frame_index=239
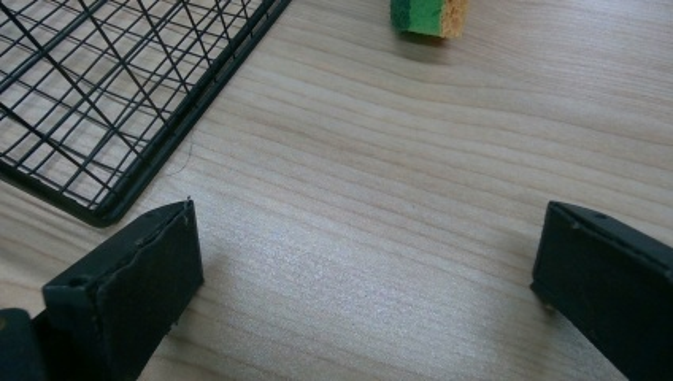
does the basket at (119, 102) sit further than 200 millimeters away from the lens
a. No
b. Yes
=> a. No
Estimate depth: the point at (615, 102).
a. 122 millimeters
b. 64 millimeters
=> a. 122 millimeters
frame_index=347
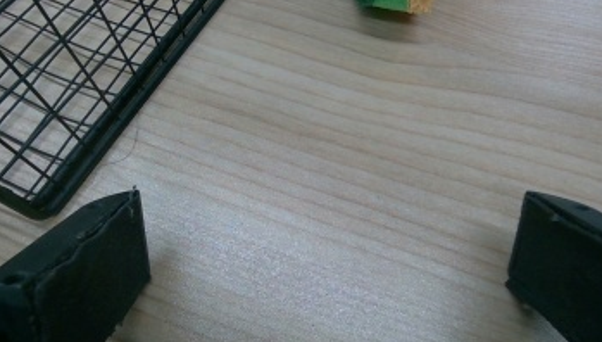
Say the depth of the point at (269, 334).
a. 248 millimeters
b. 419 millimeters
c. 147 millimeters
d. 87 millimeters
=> d. 87 millimeters
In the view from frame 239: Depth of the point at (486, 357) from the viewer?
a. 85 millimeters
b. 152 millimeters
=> a. 85 millimeters
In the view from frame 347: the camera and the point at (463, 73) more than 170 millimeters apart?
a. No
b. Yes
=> a. No
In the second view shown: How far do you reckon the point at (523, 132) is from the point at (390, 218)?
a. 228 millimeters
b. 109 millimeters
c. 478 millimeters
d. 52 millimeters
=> d. 52 millimeters
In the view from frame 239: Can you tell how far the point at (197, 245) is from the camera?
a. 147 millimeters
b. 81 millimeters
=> b. 81 millimeters
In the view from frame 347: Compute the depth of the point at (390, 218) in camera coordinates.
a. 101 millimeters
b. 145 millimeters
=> a. 101 millimeters
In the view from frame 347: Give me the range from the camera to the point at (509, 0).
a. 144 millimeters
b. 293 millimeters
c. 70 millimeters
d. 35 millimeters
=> a. 144 millimeters
